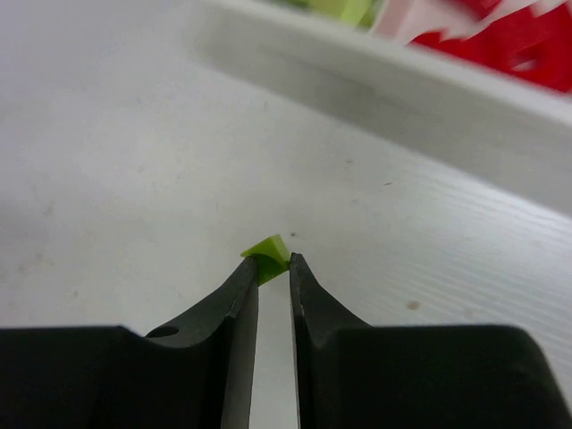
1. How far back from the lens is the bench at (x=135, y=179)? Answer in cm. Tell me briefly.
Close to 23.9cm.
2. I'd like the distance from the camera to the spot at (x=92, y=49). Answer in cm. Tell me briefly.
Roughly 25.4cm from the viewpoint.
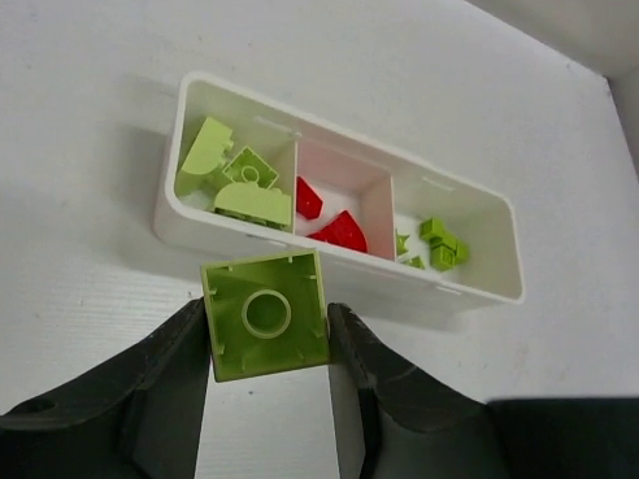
3. How far back from the lens is the lime green brick at (x=264, y=313)? Answer in cm. Tell me briefly.
Close to 13.6cm.
4. I'd like the distance from the camera to the spot at (x=634, y=300). Answer in cm. Tell me briefly.
Roughly 63.3cm from the viewpoint.
